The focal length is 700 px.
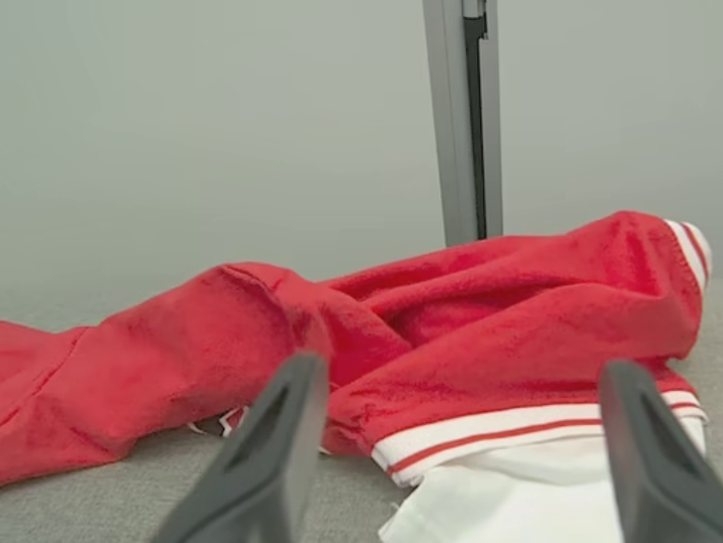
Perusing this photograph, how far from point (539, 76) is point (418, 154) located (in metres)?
0.142

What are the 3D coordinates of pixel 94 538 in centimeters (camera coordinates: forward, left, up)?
(28.7, 10.6, -10.7)

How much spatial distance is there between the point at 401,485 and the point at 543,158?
1.618ft

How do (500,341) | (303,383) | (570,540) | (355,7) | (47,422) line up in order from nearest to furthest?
(303,383)
(570,540)
(500,341)
(47,422)
(355,7)

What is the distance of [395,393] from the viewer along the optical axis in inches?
10.88

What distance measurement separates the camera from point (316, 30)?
693 mm

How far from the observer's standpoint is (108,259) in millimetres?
890

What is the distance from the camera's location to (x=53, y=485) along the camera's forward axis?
0.320 m

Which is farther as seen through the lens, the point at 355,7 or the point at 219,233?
the point at 219,233

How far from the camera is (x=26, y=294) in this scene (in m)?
0.556

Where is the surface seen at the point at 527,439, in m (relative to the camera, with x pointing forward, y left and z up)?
(0.273, -0.067, -0.069)

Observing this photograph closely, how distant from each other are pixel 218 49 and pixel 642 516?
0.717 m

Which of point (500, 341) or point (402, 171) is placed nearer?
point (500, 341)

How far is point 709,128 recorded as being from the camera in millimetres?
623

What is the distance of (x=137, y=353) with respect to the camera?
344 mm

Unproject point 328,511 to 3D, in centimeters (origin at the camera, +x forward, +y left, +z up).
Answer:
(27.7, 1.3, -9.6)

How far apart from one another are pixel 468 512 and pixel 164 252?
67.6 centimetres

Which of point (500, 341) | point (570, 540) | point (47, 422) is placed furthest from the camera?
point (47, 422)

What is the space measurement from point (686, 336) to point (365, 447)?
0.518 feet

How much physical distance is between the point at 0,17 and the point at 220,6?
0.241m

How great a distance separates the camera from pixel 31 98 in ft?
2.672

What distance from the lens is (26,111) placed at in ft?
2.707

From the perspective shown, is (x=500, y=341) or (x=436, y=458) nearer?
(x=436, y=458)
